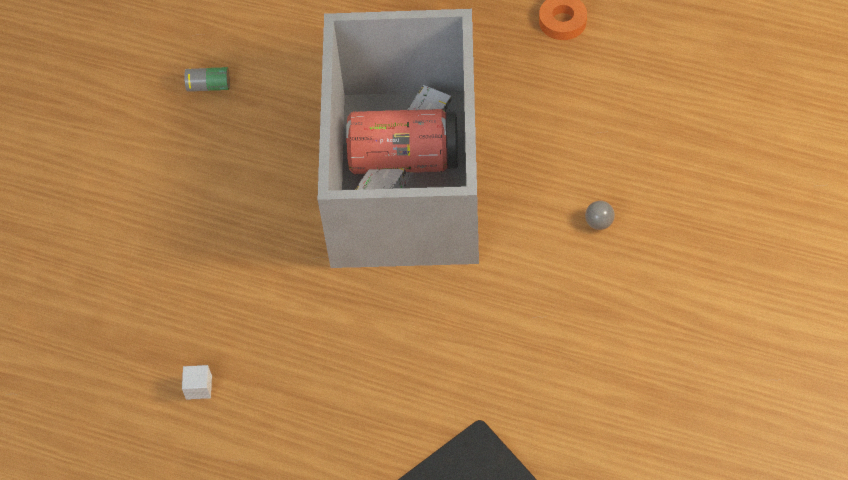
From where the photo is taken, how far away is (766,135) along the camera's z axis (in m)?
2.157

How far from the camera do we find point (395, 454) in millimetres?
1931

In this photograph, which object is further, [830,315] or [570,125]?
[570,125]

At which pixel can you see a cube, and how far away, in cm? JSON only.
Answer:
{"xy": [196, 382], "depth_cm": 196.0}

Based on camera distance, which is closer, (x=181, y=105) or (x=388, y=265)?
(x=388, y=265)

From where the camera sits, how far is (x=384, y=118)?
2093mm

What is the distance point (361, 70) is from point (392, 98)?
70 mm

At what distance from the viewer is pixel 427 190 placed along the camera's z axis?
1.931m

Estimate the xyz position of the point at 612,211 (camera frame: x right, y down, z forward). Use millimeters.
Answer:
(253, -38, 2066)

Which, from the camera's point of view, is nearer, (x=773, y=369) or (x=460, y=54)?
(x=773, y=369)

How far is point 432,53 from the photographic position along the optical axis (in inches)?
84.33

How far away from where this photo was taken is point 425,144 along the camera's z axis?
6.822 feet

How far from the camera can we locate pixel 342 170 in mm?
2154

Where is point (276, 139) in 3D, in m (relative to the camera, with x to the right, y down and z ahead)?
(-0.210, -0.143, 2.191)

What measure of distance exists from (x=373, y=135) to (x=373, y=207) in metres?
0.167

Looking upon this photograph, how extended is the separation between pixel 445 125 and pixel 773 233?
465 mm

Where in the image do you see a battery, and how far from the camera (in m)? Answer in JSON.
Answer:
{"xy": [207, 79], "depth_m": 2.215}

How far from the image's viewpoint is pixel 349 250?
203.7cm

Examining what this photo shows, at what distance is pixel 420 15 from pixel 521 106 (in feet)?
0.723
